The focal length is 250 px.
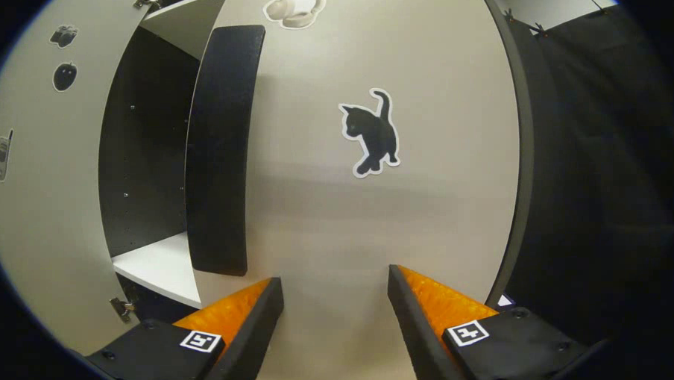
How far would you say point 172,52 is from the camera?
1.012 feet

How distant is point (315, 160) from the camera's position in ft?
0.461

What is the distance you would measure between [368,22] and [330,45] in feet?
0.126

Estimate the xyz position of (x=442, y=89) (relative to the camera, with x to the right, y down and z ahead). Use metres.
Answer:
(0.075, -0.077, 0.140)

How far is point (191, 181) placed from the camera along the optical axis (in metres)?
0.103

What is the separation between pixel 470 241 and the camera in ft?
0.517

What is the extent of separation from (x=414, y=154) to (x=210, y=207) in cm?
12.4

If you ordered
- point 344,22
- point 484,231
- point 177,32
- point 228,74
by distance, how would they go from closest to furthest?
1. point 228,74
2. point 344,22
3. point 484,231
4. point 177,32

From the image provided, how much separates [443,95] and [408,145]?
5.1 cm

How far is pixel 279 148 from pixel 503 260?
0.684ft

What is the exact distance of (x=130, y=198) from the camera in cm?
28.5

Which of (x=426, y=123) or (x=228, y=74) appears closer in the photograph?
(x=228, y=74)

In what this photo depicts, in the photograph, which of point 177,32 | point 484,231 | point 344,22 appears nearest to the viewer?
point 344,22

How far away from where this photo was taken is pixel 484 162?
0.150 m

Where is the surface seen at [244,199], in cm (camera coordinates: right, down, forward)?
(-4.5, 0.6, 11.0)

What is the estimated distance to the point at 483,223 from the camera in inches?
6.16

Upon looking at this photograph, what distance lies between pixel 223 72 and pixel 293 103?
0.050m

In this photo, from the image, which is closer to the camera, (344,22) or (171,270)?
(344,22)

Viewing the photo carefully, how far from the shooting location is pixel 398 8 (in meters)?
0.129

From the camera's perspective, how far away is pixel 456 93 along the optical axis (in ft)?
0.464

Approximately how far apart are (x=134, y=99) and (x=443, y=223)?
457mm

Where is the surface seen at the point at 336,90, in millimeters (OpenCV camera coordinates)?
(0, -69, 136)

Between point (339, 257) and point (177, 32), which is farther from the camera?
point (177, 32)
